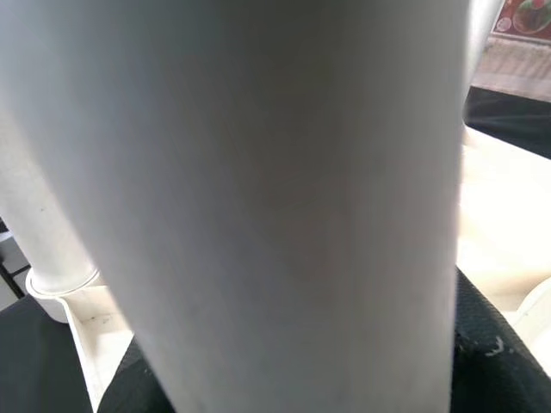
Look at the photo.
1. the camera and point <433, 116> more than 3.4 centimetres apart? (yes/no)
Yes.
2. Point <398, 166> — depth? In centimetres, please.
Roughly 5.6 centimetres from the viewpoint.
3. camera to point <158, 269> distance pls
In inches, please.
2.4 inches or so.
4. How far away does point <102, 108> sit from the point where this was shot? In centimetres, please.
About 5.6 centimetres from the camera.
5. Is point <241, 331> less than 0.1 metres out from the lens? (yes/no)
Yes.
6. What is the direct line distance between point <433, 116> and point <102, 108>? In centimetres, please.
Around 5.5 centimetres, point to point.
